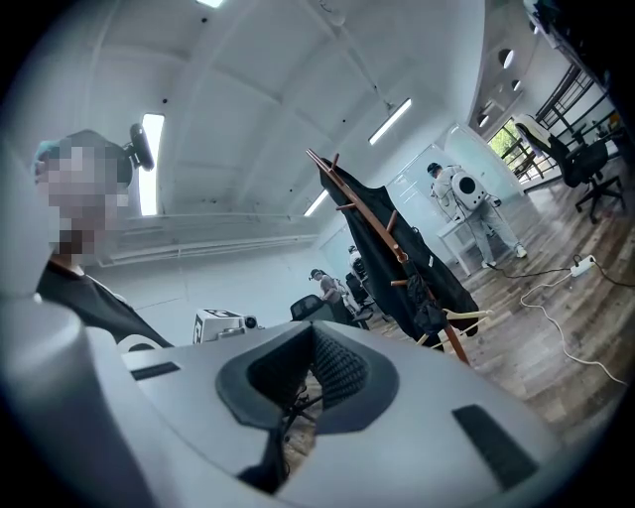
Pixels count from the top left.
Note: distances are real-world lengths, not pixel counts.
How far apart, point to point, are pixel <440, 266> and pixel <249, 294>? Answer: roughly 321.3 centimeters
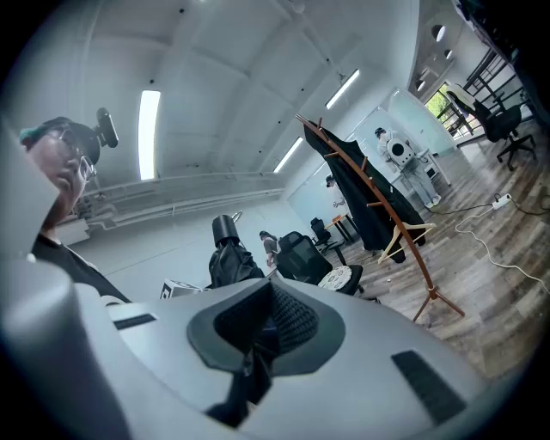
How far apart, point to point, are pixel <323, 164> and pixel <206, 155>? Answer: roughly 349.1 centimeters
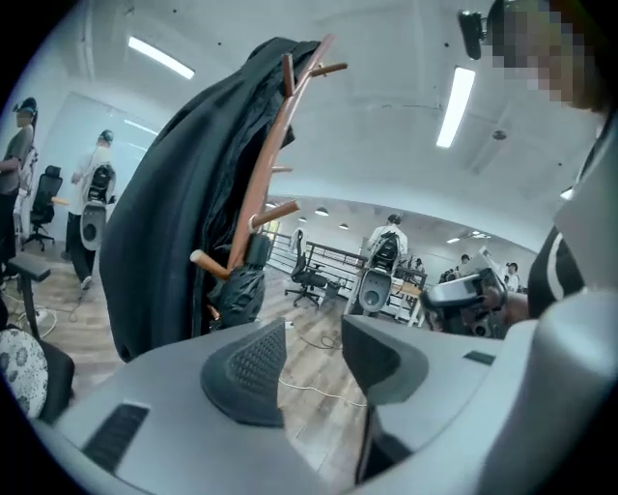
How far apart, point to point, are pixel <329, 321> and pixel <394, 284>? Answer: roughly 108.9 centimeters
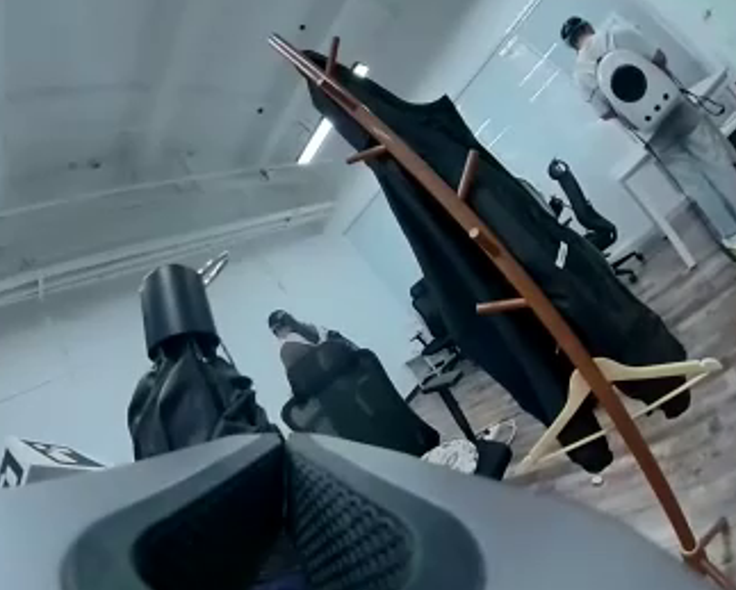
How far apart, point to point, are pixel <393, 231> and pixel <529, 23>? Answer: roughly 298.9 centimeters
